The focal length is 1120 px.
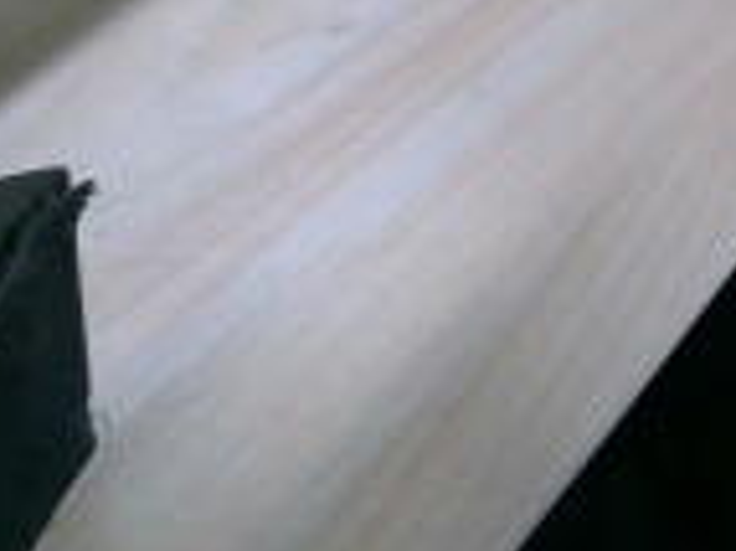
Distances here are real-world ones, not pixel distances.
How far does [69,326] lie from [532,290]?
6.1 centimetres

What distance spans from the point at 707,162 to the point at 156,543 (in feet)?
0.280

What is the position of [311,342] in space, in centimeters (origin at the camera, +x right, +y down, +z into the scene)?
(-0.6, 0.7, 12.8)

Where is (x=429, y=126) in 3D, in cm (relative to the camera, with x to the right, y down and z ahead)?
(0.8, -1.9, 14.2)

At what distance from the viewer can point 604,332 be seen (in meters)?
0.136

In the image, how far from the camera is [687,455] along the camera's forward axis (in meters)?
0.281

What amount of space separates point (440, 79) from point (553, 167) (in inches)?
0.74

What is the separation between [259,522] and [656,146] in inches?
2.82

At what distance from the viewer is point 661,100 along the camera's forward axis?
0.497 ft

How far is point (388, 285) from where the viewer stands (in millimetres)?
132

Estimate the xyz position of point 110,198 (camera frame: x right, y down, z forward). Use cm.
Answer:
(-2.9, -0.9, 12.9)

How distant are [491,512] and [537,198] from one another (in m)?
0.040

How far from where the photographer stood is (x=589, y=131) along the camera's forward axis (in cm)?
14.7

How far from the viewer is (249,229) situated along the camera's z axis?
0.431 ft

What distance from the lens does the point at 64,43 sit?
0.446 ft

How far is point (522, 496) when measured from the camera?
0.413 feet

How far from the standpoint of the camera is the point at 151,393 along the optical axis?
0.400 ft
